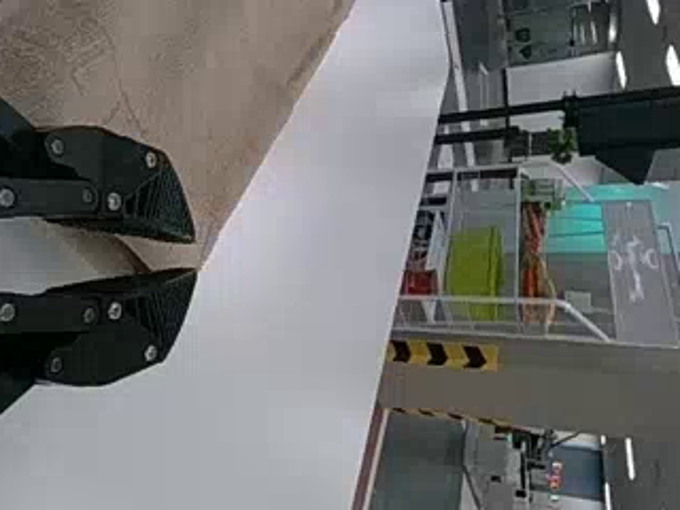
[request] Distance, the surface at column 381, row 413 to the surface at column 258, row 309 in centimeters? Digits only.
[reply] 290
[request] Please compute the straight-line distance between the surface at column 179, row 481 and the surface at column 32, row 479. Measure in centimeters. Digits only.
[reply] 10
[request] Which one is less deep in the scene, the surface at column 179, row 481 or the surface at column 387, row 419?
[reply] surface at column 179, row 481
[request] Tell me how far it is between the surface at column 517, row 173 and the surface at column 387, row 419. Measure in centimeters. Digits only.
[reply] 214
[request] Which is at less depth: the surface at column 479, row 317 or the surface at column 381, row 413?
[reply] surface at column 479, row 317
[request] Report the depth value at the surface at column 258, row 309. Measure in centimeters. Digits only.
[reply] 39
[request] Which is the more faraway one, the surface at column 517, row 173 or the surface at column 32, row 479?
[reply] surface at column 517, row 173
